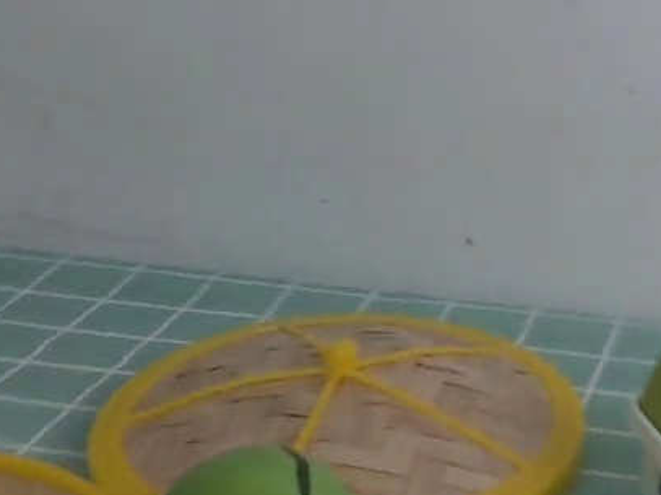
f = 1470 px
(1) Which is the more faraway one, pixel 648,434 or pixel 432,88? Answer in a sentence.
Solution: Pixel 432,88 is more distant.
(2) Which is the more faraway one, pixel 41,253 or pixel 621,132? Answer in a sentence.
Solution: Pixel 41,253 is more distant.
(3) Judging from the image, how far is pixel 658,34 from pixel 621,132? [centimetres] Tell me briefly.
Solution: About 5.5 cm apart.
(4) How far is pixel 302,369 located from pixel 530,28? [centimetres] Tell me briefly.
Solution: roughly 21.6 cm
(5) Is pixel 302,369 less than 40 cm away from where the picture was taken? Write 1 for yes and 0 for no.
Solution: 0
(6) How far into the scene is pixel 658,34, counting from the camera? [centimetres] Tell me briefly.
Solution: Maybe 72.7 cm.
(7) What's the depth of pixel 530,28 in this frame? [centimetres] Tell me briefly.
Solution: 74.8 cm or so.
